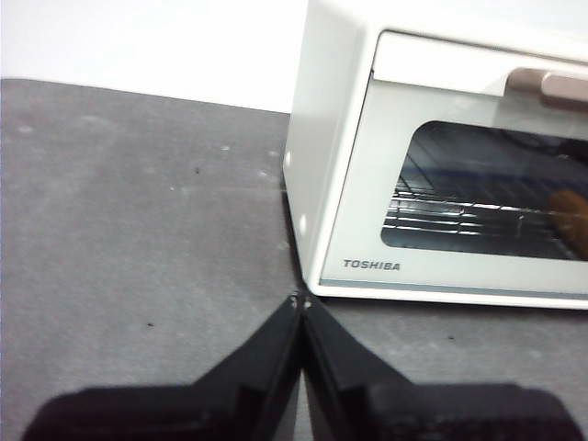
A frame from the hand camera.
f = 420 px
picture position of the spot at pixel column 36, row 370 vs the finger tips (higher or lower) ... lower
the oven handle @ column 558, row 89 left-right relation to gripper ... right
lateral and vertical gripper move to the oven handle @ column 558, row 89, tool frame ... 12.3 centimetres to the right; 6.0 centimetres up
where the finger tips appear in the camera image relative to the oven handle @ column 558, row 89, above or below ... below
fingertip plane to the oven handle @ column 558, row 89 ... 10.7 centimetres
